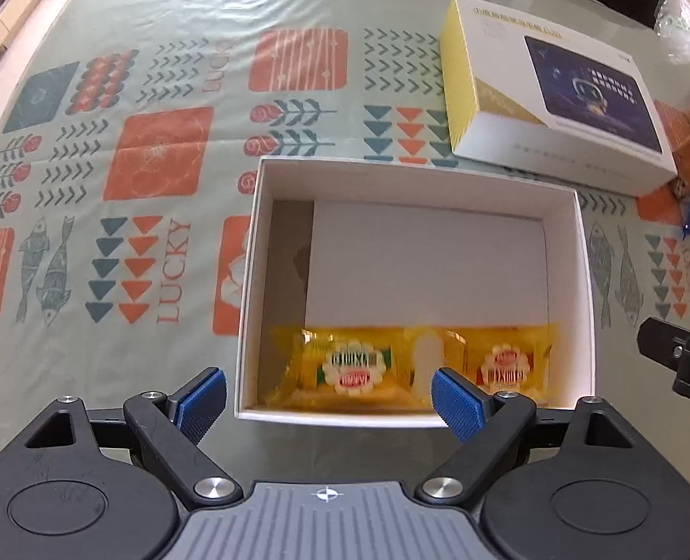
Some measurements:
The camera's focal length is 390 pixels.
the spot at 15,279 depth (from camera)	287 millimeters
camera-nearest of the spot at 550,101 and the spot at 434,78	the spot at 550,101
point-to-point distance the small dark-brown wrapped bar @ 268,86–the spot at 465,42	not visible
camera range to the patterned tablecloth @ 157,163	325 millimeters
